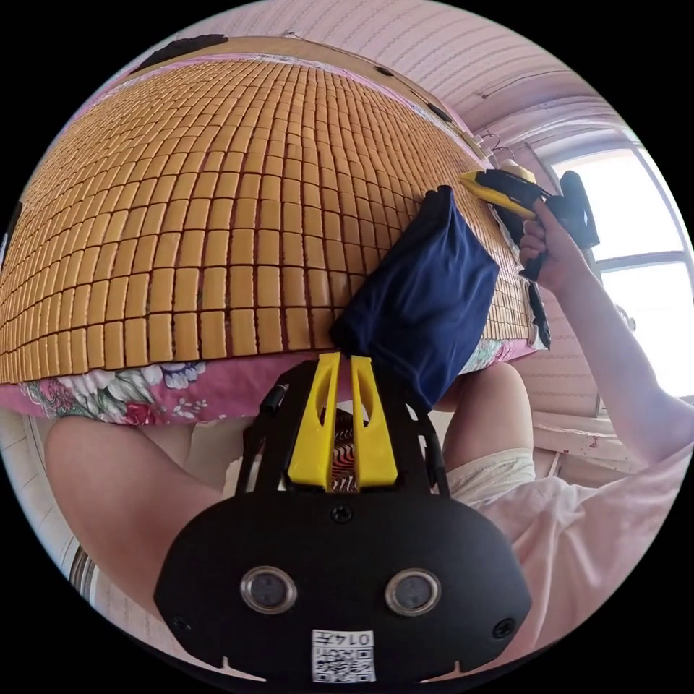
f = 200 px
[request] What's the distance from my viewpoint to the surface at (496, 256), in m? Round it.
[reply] ~0.40 meters
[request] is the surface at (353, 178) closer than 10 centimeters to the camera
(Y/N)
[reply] N
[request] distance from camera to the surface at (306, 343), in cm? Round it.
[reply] ~17 centimeters
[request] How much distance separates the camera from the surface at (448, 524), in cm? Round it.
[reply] ~4 centimeters
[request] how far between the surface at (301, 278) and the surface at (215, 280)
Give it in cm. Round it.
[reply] ~7 centimeters
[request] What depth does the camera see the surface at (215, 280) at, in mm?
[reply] ~133 millimeters
